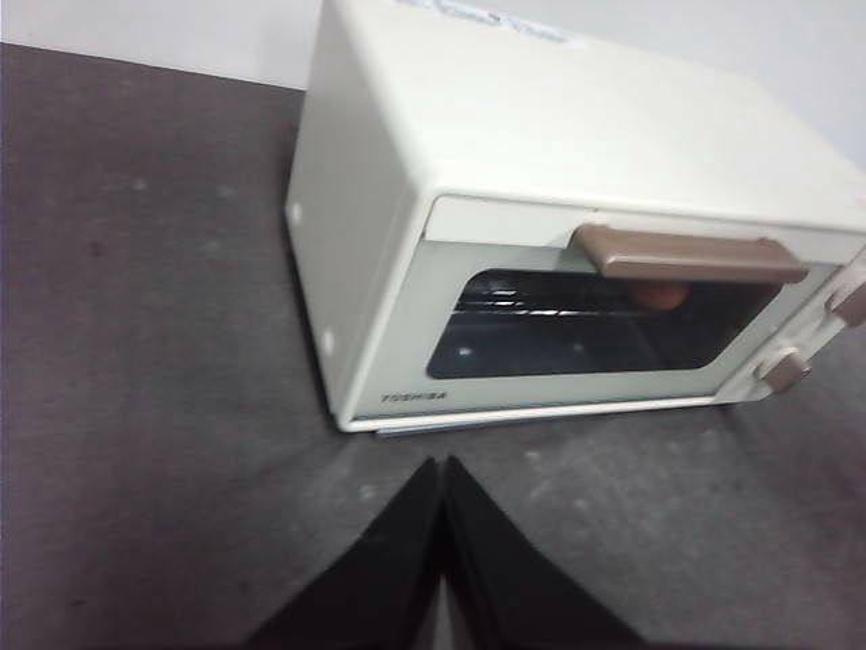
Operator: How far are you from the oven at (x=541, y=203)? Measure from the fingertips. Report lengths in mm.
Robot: Roughly 167 millimeters
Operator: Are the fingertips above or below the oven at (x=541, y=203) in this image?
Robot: Below
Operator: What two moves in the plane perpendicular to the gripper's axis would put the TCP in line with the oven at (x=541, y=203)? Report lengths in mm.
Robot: 41 millimeters right and 28 millimeters up
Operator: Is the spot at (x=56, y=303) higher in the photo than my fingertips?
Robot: Yes
